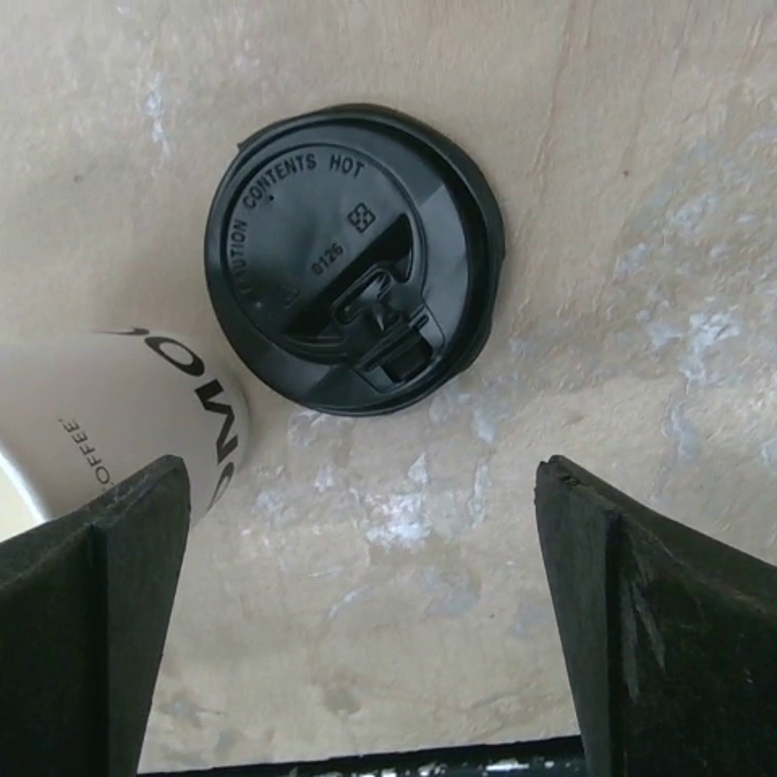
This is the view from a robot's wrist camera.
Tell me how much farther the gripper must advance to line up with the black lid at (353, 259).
Looks like 0.073 metres.
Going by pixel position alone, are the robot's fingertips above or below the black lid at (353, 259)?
The robot's fingertips appear below the black lid at (353, 259) in the photo.
